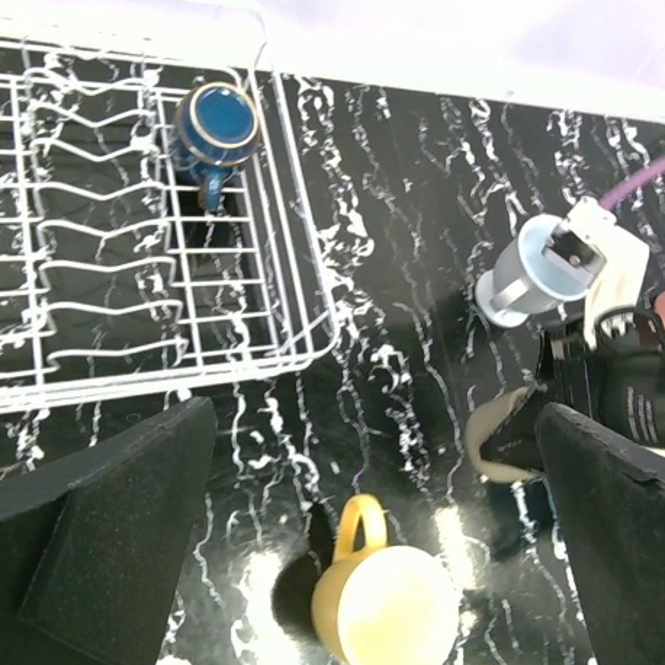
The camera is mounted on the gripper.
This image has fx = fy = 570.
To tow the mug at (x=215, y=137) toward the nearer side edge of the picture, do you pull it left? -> yes
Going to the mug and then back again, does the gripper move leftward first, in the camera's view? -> yes
